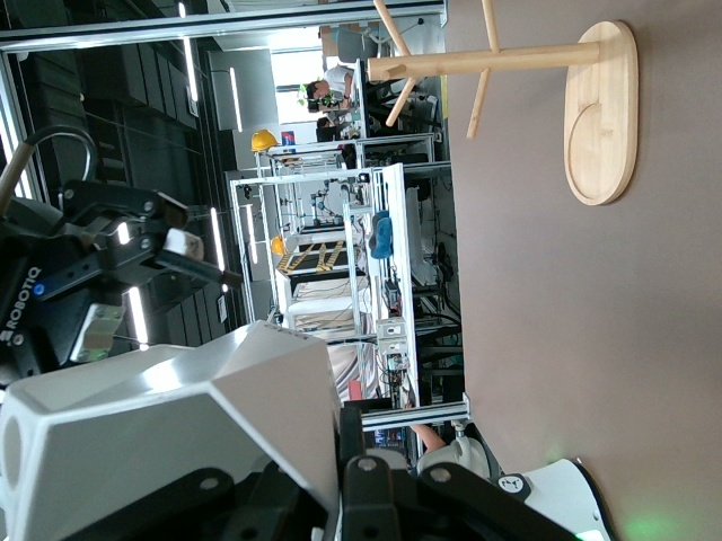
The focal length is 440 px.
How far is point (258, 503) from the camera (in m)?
0.10
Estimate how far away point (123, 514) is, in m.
0.10
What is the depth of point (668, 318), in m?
0.49
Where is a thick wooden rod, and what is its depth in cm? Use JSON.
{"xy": [417, 67], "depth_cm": 52.6}
